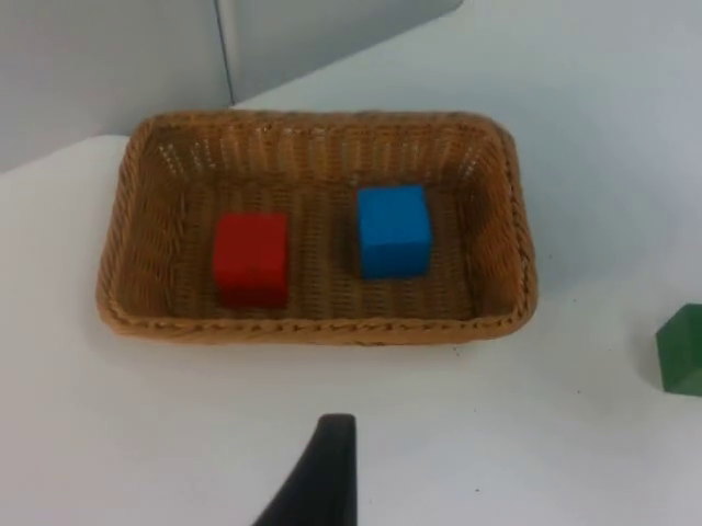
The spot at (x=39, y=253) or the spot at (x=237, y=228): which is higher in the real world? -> The spot at (x=237, y=228).
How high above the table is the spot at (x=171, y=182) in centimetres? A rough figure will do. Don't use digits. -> Three centimetres.
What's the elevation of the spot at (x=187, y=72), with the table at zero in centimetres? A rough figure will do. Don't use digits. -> Three centimetres.
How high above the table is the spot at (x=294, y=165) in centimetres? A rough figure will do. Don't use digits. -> Three centimetres.
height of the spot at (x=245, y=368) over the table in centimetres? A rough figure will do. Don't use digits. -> Zero centimetres.
